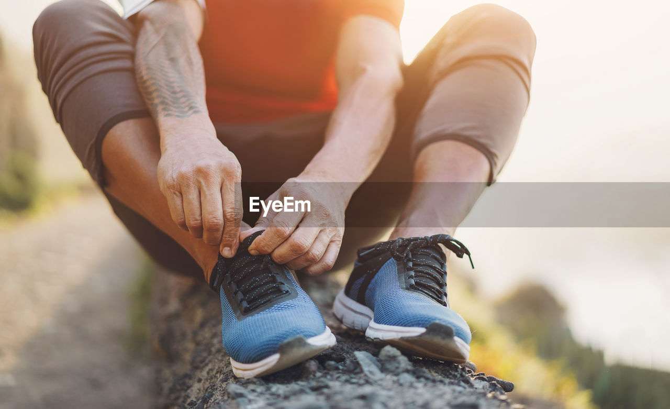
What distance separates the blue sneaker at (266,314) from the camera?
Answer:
Around 61 centimetres.
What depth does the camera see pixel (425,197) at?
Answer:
Looks like 75 centimetres.
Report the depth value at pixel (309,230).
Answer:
65 centimetres or so.
